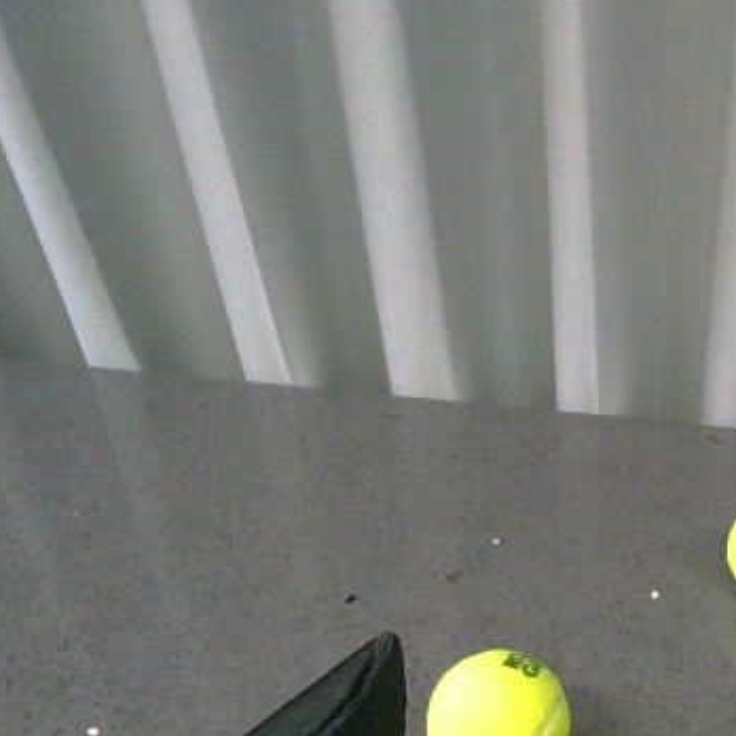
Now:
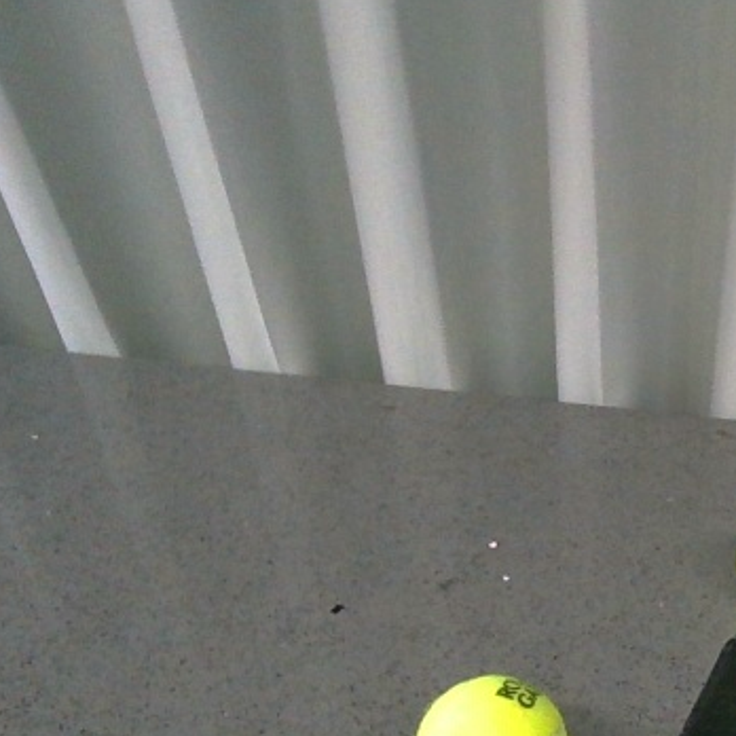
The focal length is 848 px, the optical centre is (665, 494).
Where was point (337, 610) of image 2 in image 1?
[351, 600]
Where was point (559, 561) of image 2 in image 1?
[558, 555]
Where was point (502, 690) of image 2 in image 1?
[508, 661]
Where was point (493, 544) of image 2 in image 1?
[497, 540]
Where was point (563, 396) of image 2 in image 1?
[561, 405]
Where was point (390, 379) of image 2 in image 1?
[396, 390]
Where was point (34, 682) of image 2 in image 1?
[71, 664]
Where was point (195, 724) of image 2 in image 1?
[221, 701]
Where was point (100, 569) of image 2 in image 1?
[127, 564]
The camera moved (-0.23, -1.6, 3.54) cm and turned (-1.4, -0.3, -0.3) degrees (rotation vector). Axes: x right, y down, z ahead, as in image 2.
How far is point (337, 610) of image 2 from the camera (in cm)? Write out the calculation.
In image 1: (351, 600)
Lens distortion: small
Without the rotation = (351, 600) rotated by (1.4, 0.3, 0.3) degrees = (356, 577)
Shift in y = 577 - 610 = -33 px
Pixels from centre = 577 - 494 = 83 px
Depth = (focal length × move down - pixels from centre × move ahead) / shift = (848 × (-1.6) - 83 × 3.54) / (-33) = (-1356.8 - 293.82) / (-33) = -1650.62 / (-33) = 50.0 cm
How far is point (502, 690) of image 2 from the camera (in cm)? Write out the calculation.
In image 1: (508, 661)
Lens distortion: small
Without the rotation = (508, 661) rotated by (1.4, 0.3, 0.3) degrees = (512, 639)
Shift in y = 639 - 690 = -51 px
Pixels from centre = 639 - 494 = 145 px
Depth = (focal length × move down - pixels from centre × move ahead) / shift = (848 × (-1.6) - 145 × 3.54) / (-51) = (-1356.8 - 513.3) / (-51) = -1870.1 / (-51) = 36.7 cm
